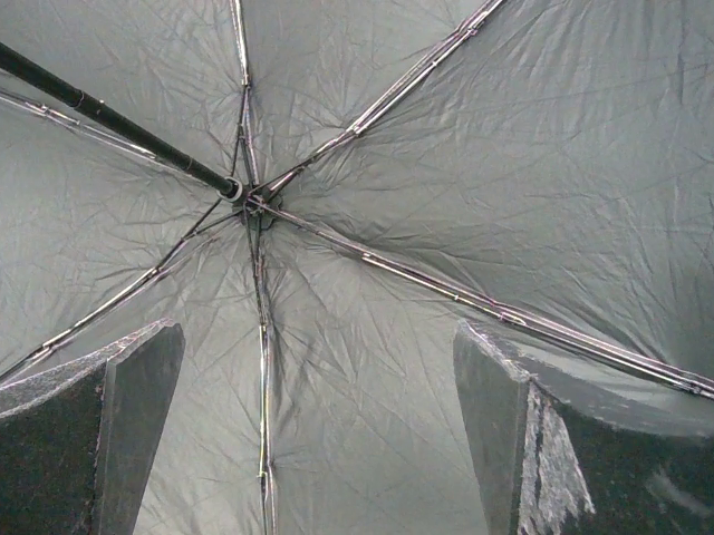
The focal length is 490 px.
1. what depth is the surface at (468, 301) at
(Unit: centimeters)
39.1cm
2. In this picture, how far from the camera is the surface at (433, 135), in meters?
0.413m
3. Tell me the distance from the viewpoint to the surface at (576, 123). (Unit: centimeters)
40.2cm
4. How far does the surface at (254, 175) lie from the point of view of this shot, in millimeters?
445mm
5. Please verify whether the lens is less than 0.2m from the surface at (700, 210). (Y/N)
N
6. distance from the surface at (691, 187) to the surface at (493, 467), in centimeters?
36.5cm
